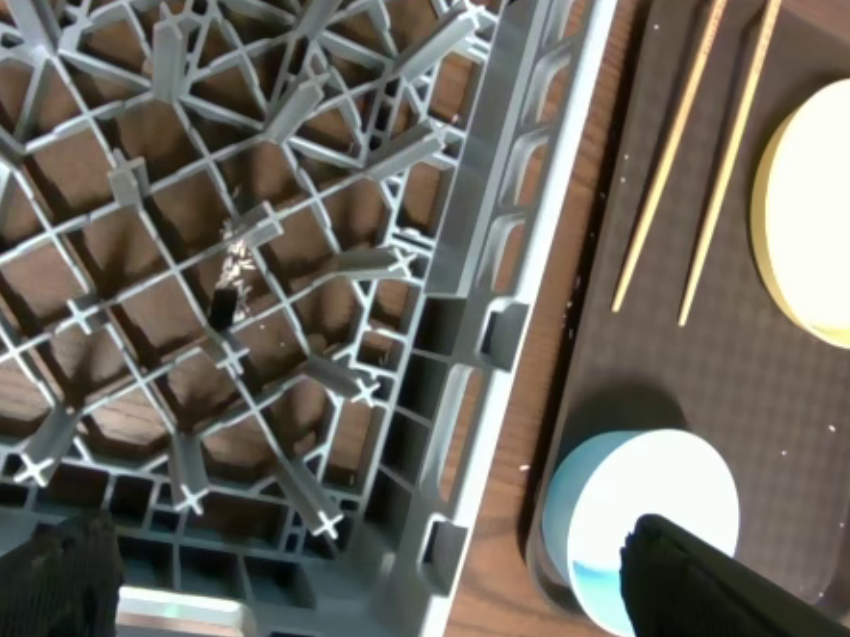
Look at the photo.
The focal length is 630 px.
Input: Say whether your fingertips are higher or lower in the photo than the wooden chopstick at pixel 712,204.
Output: lower
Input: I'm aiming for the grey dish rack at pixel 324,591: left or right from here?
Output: left
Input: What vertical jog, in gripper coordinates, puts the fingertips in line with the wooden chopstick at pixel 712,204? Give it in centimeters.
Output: 3.7 cm down
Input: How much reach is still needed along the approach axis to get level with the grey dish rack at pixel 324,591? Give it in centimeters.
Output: 13.7 cm
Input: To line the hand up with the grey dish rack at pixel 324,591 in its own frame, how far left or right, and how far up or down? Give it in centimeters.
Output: 2.3 cm left, 17.1 cm down
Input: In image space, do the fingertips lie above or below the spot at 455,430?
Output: below
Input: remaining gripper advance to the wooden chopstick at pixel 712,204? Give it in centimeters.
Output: 32.7 cm
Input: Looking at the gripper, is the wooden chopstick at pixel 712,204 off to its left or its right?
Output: right
